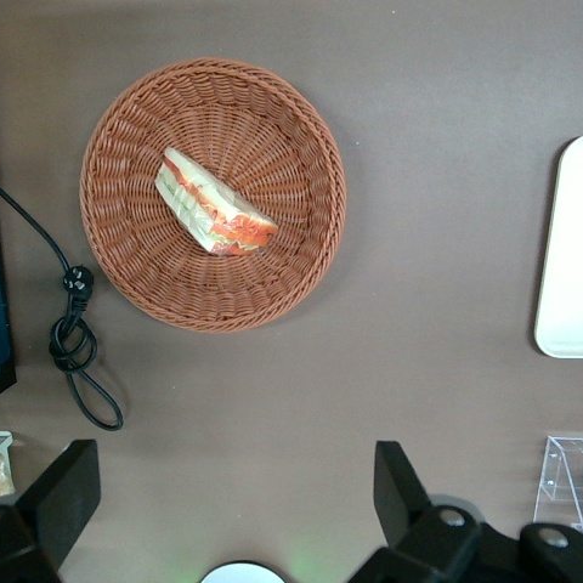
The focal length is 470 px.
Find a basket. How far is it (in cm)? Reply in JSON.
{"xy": [230, 114], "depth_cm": 52.8}
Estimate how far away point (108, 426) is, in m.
0.637
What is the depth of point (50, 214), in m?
0.579
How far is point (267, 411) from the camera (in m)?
0.627
